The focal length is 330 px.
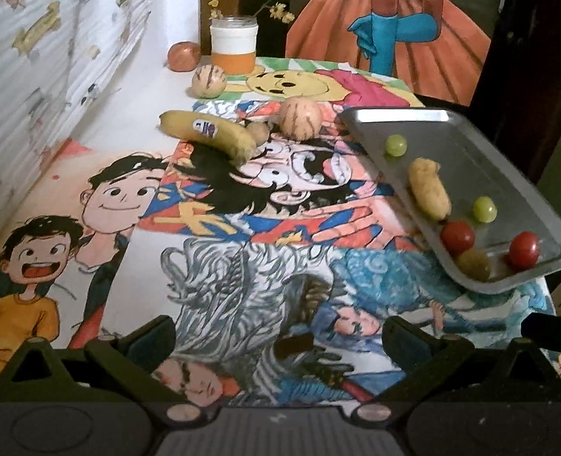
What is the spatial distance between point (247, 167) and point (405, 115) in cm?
25.5

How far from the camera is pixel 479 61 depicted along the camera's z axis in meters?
0.75

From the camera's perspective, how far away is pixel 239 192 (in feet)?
0.93

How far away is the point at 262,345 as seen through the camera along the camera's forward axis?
0.18 meters

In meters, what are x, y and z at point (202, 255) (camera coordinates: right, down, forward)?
(-0.054, 0.019, 0.221)

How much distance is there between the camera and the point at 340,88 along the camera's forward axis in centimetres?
51.8

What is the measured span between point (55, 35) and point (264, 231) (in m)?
0.27

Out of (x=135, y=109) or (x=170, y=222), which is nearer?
(x=170, y=222)

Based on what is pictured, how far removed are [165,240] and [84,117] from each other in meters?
0.24

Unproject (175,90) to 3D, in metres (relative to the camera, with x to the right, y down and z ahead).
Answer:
(-0.166, -0.220, 0.467)

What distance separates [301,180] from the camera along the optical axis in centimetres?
30.7

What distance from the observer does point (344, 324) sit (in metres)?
0.19

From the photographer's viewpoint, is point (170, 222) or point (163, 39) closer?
point (170, 222)

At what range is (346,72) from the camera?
0.58 meters

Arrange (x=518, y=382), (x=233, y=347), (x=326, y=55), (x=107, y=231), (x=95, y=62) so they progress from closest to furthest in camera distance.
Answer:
(x=518, y=382) < (x=233, y=347) < (x=107, y=231) < (x=95, y=62) < (x=326, y=55)

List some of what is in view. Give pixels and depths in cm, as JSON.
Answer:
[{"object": "white-and-orange jar", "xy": [233, 43], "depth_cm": 48.4}, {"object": "small brown fruit", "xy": [257, 131], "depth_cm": 33.4}, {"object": "stickered banana", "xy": [210, 133], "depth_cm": 32.3}, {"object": "reddish fruit", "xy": [184, 56], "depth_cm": 51.7}]

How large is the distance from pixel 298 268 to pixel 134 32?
0.40 metres

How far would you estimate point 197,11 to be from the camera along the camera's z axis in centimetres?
52.6
